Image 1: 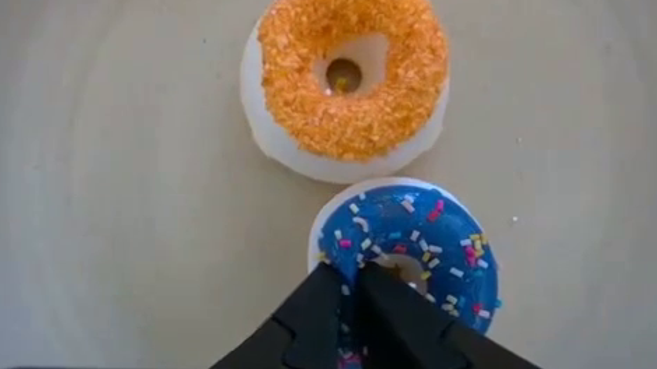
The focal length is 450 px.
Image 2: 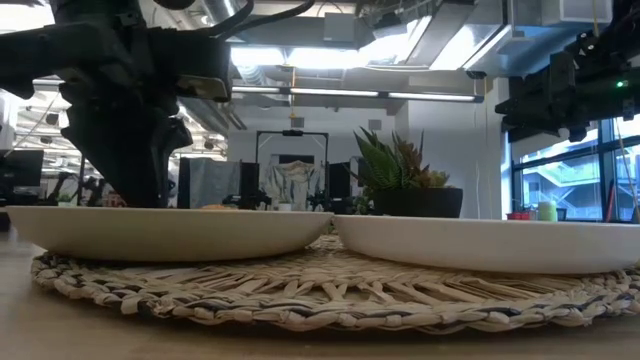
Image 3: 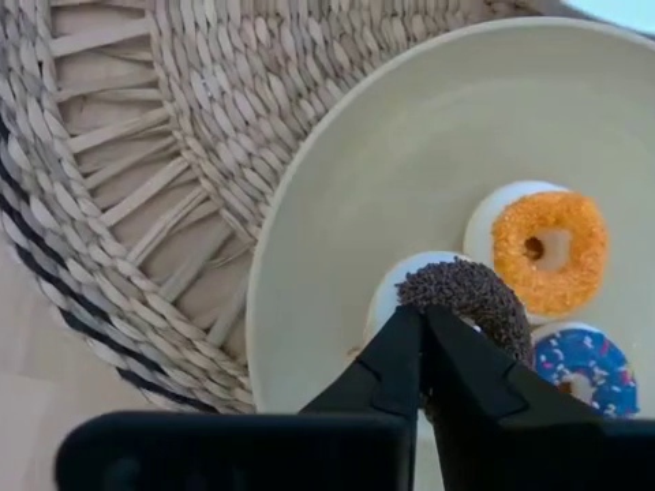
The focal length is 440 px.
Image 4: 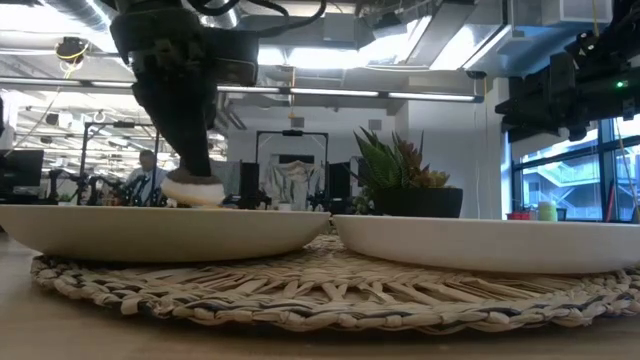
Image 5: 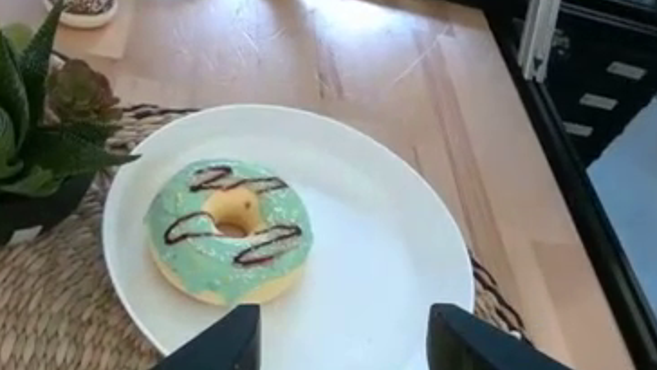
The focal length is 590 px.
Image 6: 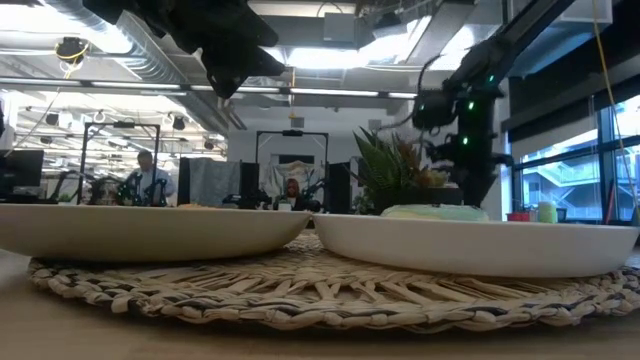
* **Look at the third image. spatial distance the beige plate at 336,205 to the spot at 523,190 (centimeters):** 6.6
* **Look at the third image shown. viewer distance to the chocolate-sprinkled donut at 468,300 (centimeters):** 11.1
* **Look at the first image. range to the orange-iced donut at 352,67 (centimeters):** 10.9
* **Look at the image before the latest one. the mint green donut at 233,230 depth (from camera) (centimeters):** 29.4
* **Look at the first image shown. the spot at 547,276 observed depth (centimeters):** 12.9
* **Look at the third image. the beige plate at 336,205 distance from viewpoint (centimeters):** 15.2
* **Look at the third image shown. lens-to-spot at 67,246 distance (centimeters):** 16.2
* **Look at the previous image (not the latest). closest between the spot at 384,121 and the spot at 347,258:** spot at 347,258
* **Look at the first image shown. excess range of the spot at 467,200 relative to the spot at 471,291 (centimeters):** 2.6
